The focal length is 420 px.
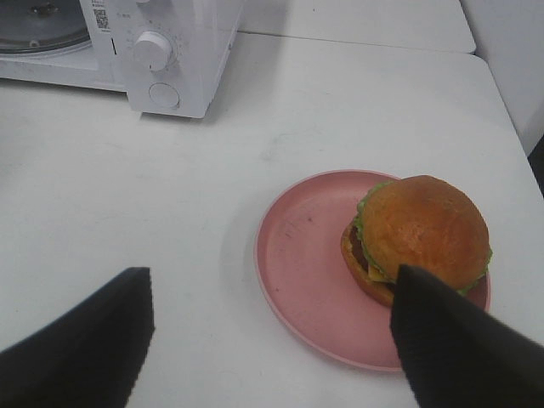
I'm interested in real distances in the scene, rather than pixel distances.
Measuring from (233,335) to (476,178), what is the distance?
0.333 metres

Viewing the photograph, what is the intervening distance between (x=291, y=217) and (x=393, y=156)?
16.6 cm

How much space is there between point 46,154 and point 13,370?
1.586 feet

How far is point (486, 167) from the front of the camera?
0.512 m

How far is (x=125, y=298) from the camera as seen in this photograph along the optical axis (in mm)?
99

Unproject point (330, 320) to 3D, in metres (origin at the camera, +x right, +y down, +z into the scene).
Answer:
(0.050, 0.114, 0.368)

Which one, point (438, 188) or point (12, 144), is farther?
point (12, 144)

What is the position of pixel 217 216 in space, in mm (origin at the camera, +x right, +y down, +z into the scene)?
(-58, 30, 443)

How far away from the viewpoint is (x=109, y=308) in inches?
3.61

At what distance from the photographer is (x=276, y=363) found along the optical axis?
1.129ft

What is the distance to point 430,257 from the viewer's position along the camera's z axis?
1.058 ft

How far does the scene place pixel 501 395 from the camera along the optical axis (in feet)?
0.230

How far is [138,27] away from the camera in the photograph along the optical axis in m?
0.443

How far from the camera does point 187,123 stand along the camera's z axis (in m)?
0.542

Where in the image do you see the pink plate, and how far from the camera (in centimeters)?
[297,272], 39.7 centimeters

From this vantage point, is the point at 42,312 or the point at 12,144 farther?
the point at 12,144

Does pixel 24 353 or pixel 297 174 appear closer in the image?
pixel 24 353
